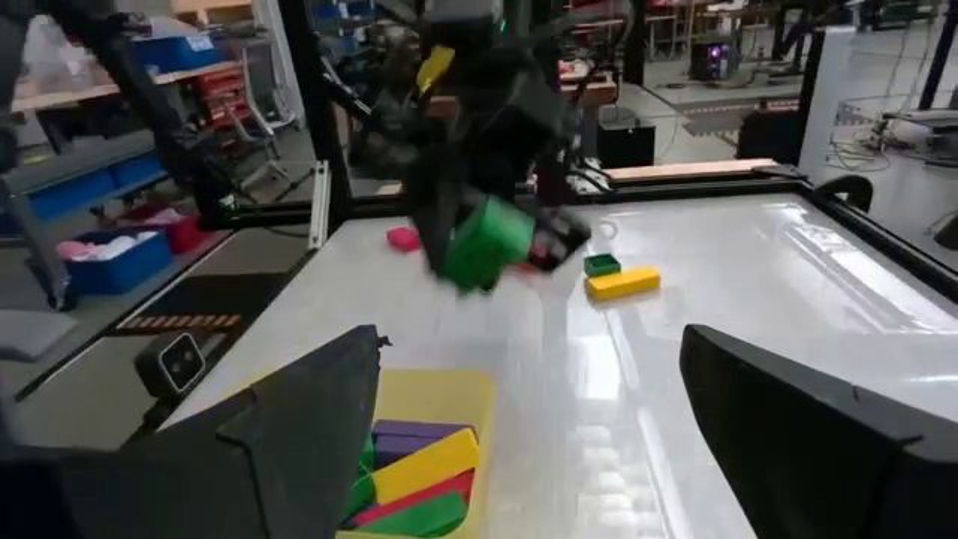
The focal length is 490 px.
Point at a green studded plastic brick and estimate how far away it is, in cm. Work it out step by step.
Position in the image: (490, 244)
Edge pixels: (463, 225), (506, 264)
Apparent size = sqrt((506 - 463)^2 + (264 - 225)^2) = 58 px
Actual size ≈ 3.3 cm
Depth = focal length * actual size / apparent size = 490 * 3.3 / 58 = 27.9 cm
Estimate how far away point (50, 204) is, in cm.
244.6
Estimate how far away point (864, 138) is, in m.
3.437
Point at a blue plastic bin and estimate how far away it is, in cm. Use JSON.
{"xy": [181, 53], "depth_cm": 313.2}
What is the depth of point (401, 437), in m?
0.349
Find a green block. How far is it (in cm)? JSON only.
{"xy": [427, 514], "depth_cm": 28.3}
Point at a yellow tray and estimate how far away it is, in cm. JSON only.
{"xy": [424, 396], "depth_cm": 35.4}
